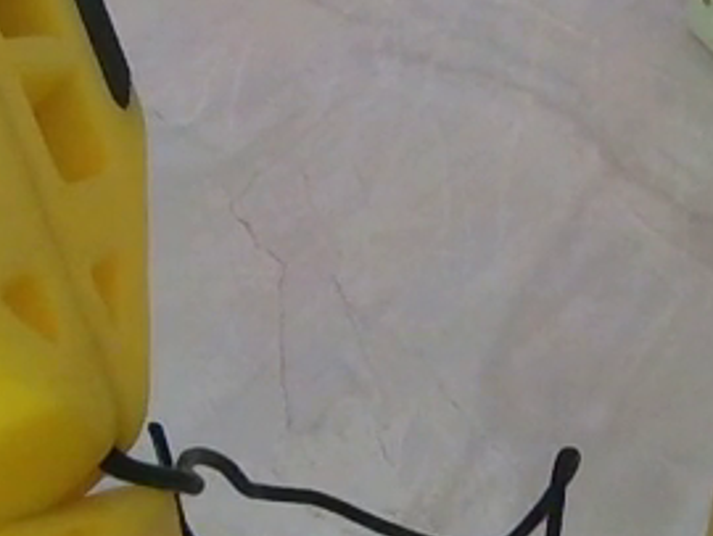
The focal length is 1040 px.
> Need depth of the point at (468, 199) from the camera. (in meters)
About 0.339 m.
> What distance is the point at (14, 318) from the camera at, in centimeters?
About 7.7 cm.
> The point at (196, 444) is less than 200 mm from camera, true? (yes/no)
No.
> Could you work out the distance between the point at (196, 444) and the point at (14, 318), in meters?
About 0.214 m.
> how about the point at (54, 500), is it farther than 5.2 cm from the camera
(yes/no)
Yes.
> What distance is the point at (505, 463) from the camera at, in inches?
About 10.7 in.
